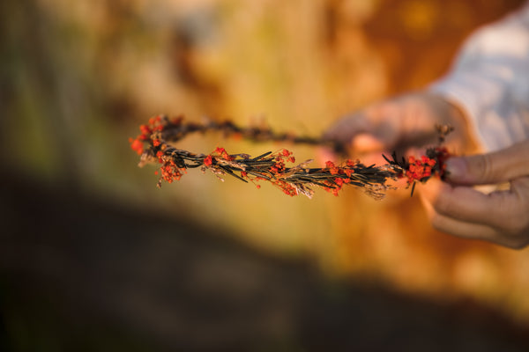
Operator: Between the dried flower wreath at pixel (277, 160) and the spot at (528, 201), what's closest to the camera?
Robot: dried flower wreath at pixel (277, 160)
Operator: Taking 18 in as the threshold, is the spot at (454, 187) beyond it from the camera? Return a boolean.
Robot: False
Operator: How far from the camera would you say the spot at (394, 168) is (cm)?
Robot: 23.7
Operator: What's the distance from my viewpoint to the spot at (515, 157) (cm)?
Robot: 26.0
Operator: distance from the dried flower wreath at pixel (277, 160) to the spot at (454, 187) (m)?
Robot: 0.140
